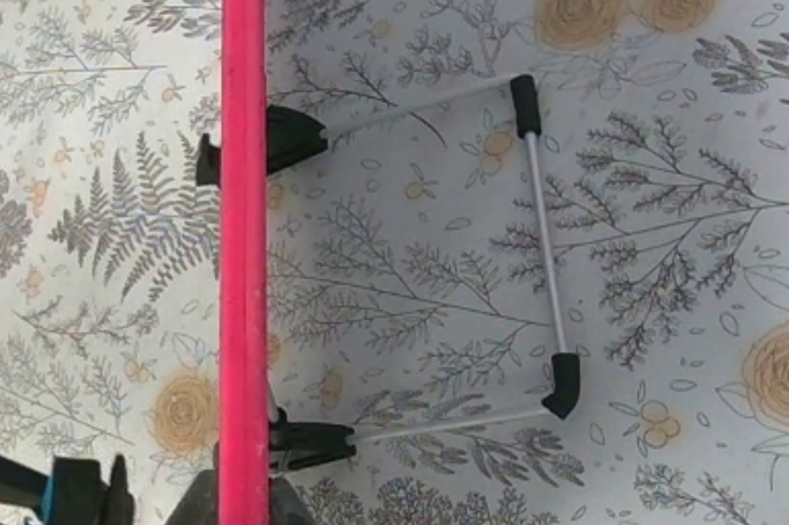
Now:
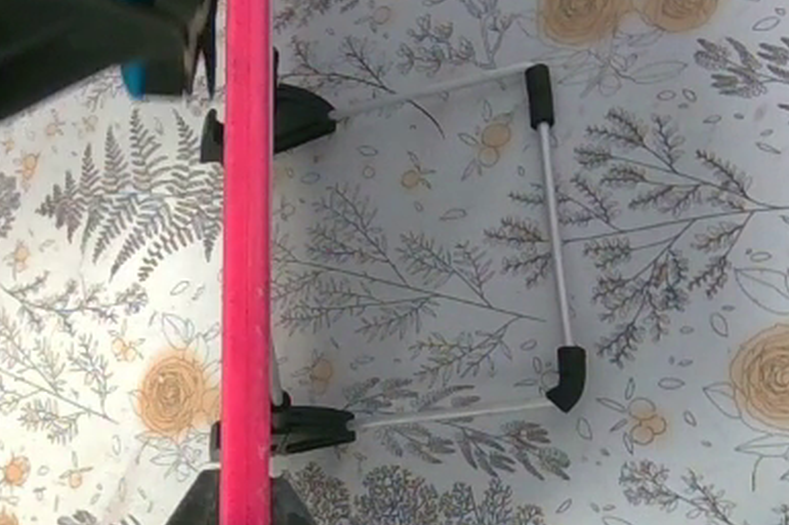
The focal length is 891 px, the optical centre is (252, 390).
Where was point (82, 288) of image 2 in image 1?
[94, 311]
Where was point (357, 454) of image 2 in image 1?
[370, 467]
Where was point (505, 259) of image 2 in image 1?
[511, 266]
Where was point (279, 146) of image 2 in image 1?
[280, 162]
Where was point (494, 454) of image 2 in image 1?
[507, 462]
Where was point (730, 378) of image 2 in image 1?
[743, 377]
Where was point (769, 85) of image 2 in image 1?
[770, 80]
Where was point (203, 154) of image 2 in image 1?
[209, 174]
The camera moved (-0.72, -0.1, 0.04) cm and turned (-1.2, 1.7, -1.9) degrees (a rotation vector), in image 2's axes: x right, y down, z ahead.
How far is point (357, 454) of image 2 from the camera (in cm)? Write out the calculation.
Same point in image 1: (370, 467)
Lens distortion: small
With the camera's turn undone = (370, 467) rotated by (1.2, -1.7, 1.9) degrees = (341, 451)
Shift in x = 341 - 357 = -16 px
Pixels from centre = 341 - 252 = 89 px
Depth = (focal length * move right - pixels from centre * move ahead) / shift = (891 * (-0.72) - 89 * 0.04) / (-16) = (-641.52 - 3.56) / (-16) = -645.08 / (-16) = 40.3 cm
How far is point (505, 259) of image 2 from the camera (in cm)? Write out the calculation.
Same point in image 1: (511, 266)
Lens distortion: small
With the camera's turn undone = (511, 266) rotated by (1.2, -1.7, 1.9) degrees = (488, 256)
Shift in x = 488 - 505 = -17 px
Pixels from centre = 488 - 252 = 236 px
Depth = (focal length * move right - pixels from centre * move ahead) / shift = (891 * (-0.72) - 236 * 0.04) / (-17) = (-641.52 - 9.44) / (-17) = -650.96 / (-17) = 38.3 cm
